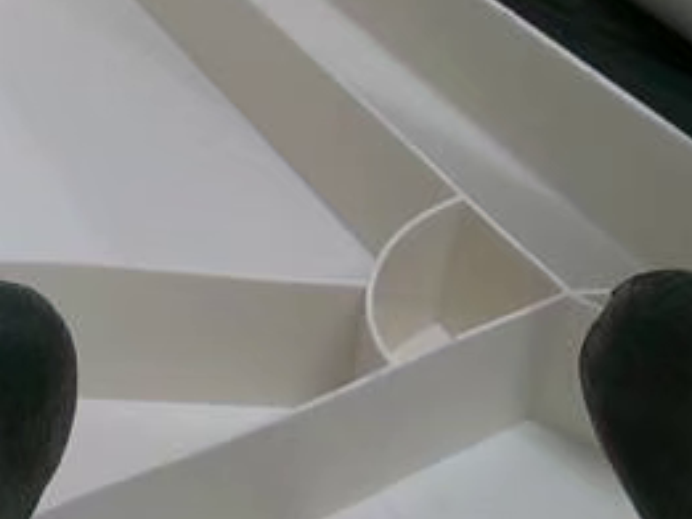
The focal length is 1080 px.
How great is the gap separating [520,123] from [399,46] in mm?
47

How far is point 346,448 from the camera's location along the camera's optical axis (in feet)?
0.561

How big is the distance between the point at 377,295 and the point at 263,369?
2.5 cm

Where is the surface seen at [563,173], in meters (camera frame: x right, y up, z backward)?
(0.050, 0.020, -0.254)

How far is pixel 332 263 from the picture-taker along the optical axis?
23.8 centimetres

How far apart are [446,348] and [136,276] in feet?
0.183

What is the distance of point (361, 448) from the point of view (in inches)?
6.80

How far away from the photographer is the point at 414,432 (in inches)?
7.01

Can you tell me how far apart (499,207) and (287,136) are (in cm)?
5.5

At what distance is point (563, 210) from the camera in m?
0.252

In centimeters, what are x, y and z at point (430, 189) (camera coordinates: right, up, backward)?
(1.7, 1.5, -22.5)

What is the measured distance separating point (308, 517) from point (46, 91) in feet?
0.527

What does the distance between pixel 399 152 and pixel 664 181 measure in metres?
0.055

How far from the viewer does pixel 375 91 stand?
0.911 ft

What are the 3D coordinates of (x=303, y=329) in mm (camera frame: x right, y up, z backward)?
(-8, -13, -196)

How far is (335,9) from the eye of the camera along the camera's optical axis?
1.010 ft

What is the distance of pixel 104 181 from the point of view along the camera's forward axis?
25.6 centimetres

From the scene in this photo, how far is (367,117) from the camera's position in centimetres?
24.1
